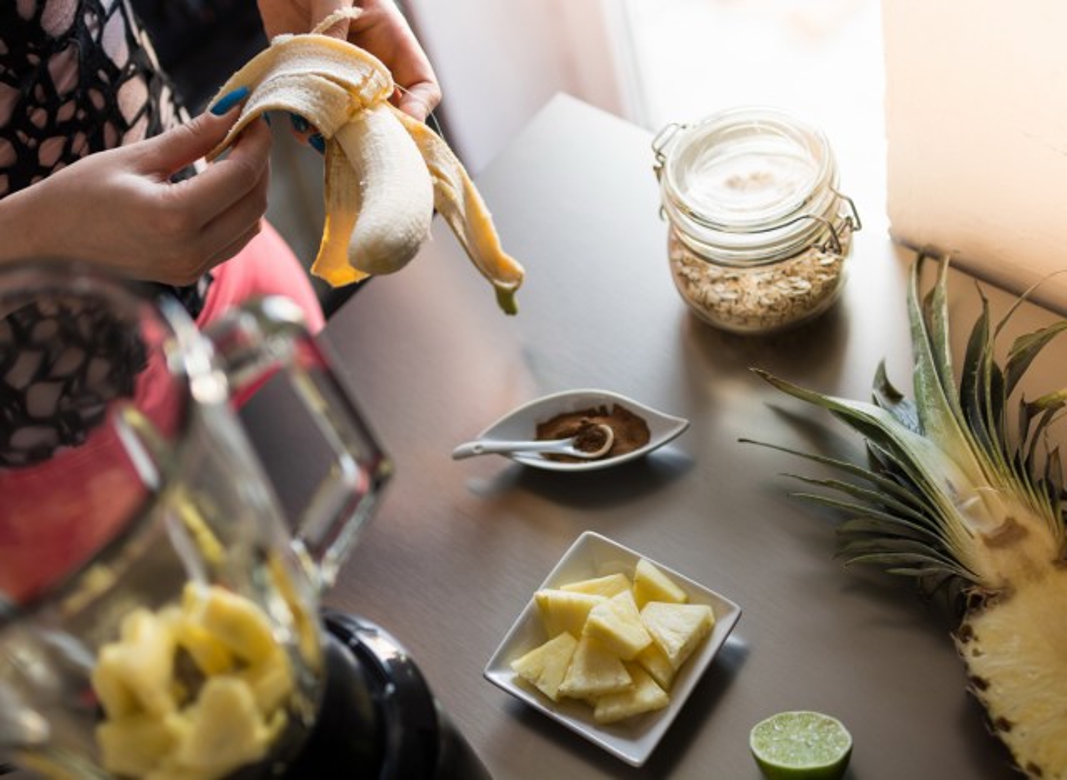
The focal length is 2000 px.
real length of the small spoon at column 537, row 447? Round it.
0.1 meters
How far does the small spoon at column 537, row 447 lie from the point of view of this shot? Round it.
1.3 meters
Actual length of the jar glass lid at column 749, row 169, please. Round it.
0.1 meters
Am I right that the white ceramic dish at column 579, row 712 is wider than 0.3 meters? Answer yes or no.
no
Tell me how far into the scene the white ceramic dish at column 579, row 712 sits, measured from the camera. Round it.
1.2 meters
